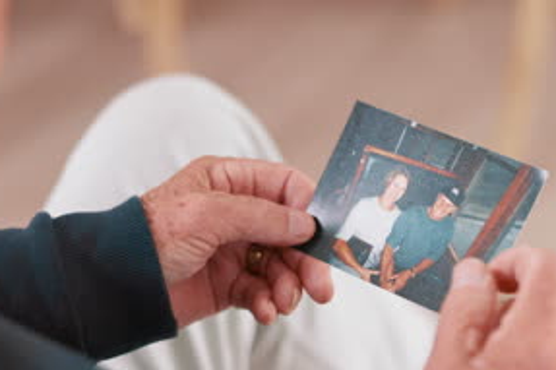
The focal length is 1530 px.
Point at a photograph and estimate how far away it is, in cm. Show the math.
Pixel: (415, 204)
Edges: (308, 208), (533, 202)
Apparent span = sqrt((533 - 308)^2 + (208 - 202)^2) = 225 px
Physical span ≈ 14.2 cm
Depth = focal length * physical span / apparent span = 1530 * 14.2 / 225 = 96.6 cm
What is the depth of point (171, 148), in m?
1.070
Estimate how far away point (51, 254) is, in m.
0.910
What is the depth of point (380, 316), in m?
1.081
